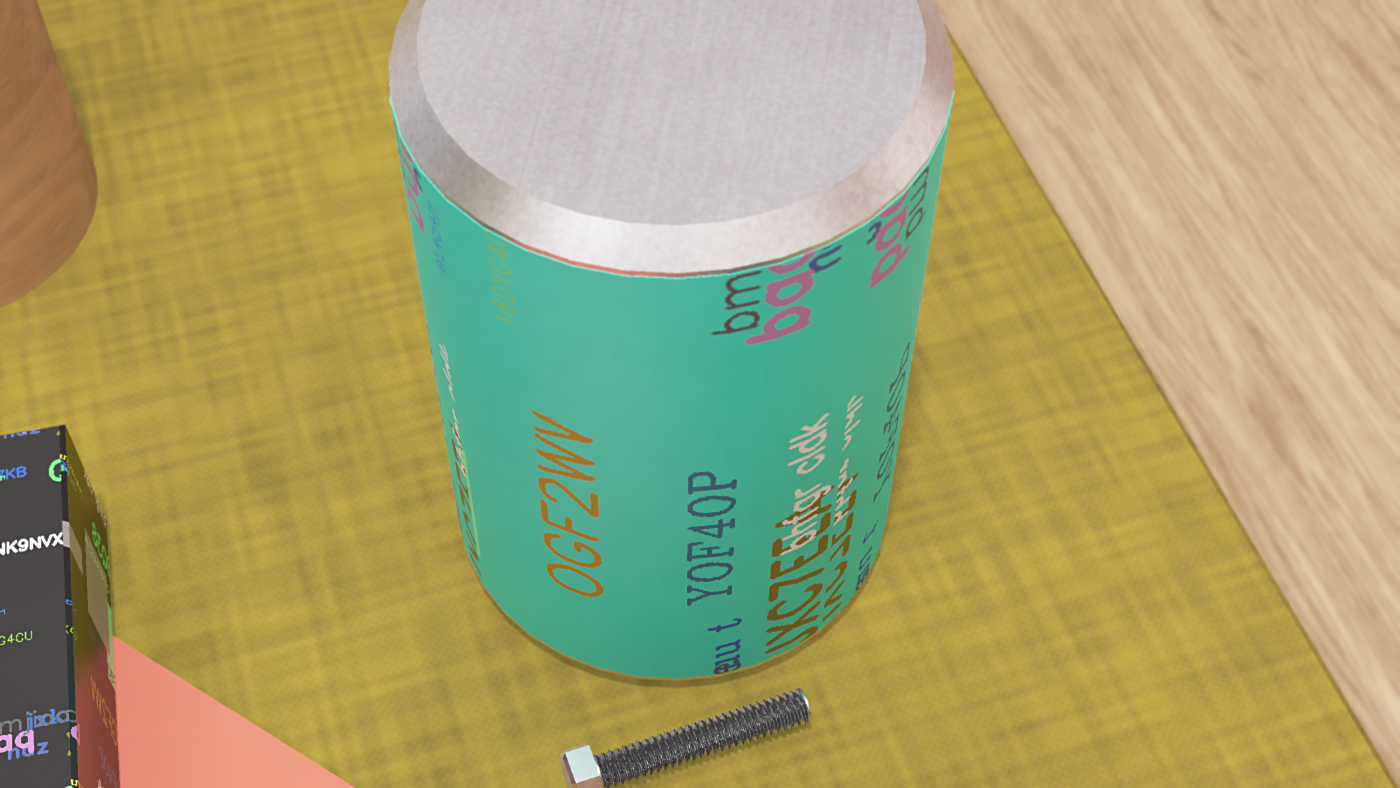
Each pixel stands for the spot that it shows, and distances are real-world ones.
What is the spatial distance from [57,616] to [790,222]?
0.131m

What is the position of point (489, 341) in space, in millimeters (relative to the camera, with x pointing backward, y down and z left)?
(-260, -7, 28)

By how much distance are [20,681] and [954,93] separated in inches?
8.60

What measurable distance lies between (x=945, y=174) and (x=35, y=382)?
0.584 ft

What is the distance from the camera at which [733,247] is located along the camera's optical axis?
236mm

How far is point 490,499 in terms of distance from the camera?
0.296 m

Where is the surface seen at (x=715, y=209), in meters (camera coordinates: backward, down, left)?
(-0.236, -0.022, -0.002)

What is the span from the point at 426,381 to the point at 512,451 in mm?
84

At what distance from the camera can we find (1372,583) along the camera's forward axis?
41.87 inches

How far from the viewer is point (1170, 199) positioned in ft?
4.036

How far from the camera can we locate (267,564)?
1.097 ft

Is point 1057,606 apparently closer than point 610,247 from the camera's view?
No

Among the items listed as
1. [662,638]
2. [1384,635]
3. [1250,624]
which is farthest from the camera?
[1384,635]

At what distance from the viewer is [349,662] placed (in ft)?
1.060

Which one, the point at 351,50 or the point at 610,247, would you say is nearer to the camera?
the point at 610,247

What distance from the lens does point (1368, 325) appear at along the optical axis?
1.171m

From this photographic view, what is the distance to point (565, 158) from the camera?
241mm

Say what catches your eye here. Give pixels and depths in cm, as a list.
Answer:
- can (671, 304): 24.0 cm
